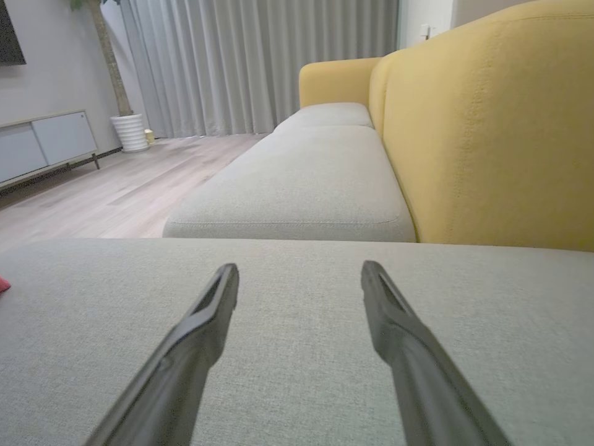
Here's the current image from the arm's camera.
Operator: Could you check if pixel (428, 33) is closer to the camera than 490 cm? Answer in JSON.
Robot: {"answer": true}
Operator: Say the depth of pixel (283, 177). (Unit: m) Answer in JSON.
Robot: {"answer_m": 0.788}
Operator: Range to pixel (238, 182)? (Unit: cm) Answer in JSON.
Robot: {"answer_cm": 79.1}
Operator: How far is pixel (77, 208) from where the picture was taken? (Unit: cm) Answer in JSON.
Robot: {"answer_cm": 184.2}
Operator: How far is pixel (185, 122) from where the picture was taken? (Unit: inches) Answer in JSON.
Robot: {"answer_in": 158.5}
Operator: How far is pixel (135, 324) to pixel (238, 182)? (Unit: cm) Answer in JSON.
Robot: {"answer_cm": 52.8}
